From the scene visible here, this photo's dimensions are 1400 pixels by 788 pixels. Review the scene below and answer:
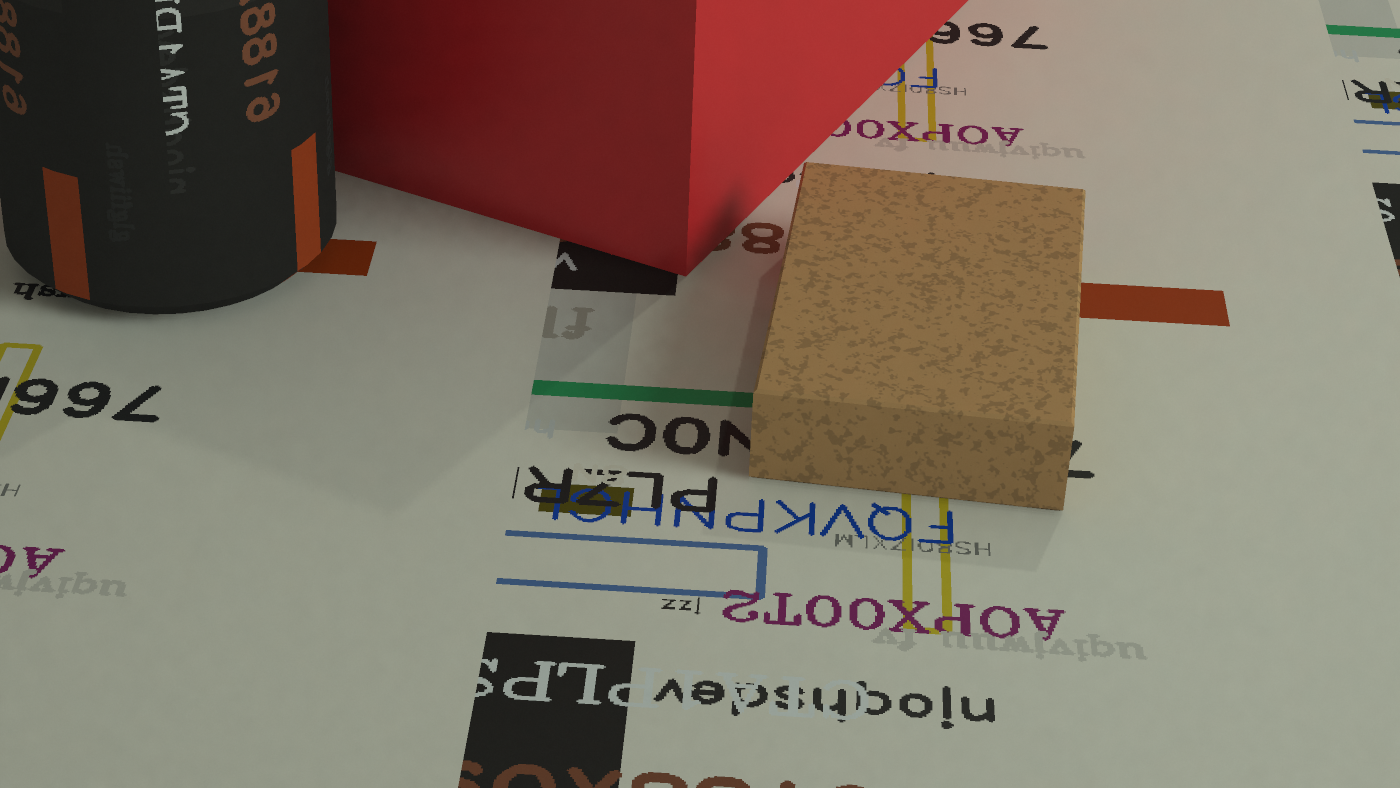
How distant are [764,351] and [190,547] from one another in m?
0.14

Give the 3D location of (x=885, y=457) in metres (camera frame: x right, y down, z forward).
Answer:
(0.044, 0.015, 0.663)

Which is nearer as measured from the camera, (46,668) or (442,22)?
(46,668)

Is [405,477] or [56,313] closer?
[405,477]

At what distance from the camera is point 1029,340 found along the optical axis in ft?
2.23

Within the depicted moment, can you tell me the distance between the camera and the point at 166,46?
674 mm

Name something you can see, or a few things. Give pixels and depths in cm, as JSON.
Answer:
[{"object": "box", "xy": [924, 338], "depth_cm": 67.8}]

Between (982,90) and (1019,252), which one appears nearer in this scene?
(1019,252)

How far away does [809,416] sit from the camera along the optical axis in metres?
0.66

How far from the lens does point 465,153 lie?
0.76 m

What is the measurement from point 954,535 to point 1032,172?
178mm

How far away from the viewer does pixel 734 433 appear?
2.254 feet

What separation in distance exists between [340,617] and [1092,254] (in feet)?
0.82

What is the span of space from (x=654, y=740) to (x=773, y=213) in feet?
0.73

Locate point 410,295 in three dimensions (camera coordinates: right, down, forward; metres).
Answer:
(-0.076, -0.026, 0.734)

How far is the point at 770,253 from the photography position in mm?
758

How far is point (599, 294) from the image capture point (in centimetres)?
73.8

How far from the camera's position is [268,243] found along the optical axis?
28.26 inches
